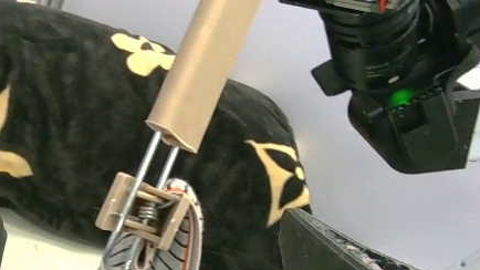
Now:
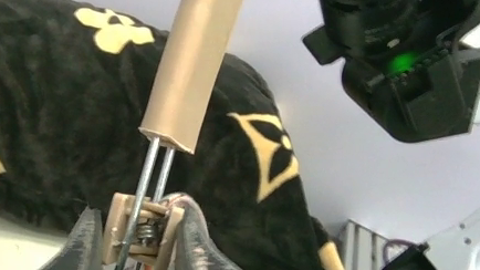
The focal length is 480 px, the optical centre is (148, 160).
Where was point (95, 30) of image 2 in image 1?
[128, 53]
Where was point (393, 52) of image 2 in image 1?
[392, 88]
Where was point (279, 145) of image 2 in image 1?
[292, 175]
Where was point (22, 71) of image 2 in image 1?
[58, 84]
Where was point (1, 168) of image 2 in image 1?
[29, 171]
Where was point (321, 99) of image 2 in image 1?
[340, 138]
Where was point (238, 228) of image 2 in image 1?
[247, 251]
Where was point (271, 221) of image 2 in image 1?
[279, 247]
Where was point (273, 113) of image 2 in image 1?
[290, 145]
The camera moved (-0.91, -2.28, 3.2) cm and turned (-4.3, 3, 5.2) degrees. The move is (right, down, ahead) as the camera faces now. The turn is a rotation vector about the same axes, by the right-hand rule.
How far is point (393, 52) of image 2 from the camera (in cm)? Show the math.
Match in image 1: (392, 88)
Lens distortion: small
Without the rotation = (392, 88) rotated by (4.3, -3, -5.2) degrees = (356, 32)
Disparity in x = 356 − 393 = -37 px
Pixels from centre = 356 − 148 = 208 px
Depth = (focal length × move right − pixels from centre × move ahead) ÷ disparity = (480 × (-0.91) − 208 × 3.2) ÷ (-37) = (-436.8 − 665.6) ÷ (-37) = -1102.4 ÷ (-37) = 29.8 cm
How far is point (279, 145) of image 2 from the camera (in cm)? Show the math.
Match in image 1: (292, 175)
Lens distortion: small
Without the rotation = (292, 175) rotated by (4.3, -3, -5.2) degrees = (264, 127)
Disparity in y = 127 − 145 = -18 px
Pixels from centre = 127 − 160 = -33 px
Depth = (focal length × move down − pixels from centre × move ahead) ÷ disparity = (480 × (-2.28) − (-33) × 3.2) ÷ (-18) = (-1094.4 − (-105.6)) ÷ (-18) = -988.8 ÷ (-18) = 54.9 cm
